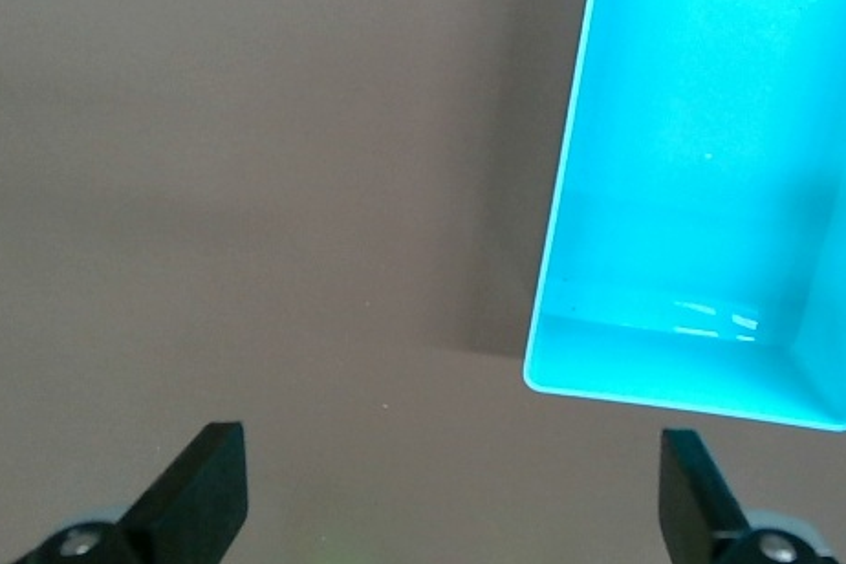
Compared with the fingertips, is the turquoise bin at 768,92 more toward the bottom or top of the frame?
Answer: Top.
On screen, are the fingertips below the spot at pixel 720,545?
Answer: No.
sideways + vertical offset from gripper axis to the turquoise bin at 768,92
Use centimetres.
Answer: 21.2 cm right and 8.7 cm up.
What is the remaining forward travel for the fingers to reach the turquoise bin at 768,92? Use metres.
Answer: 0.381 m.
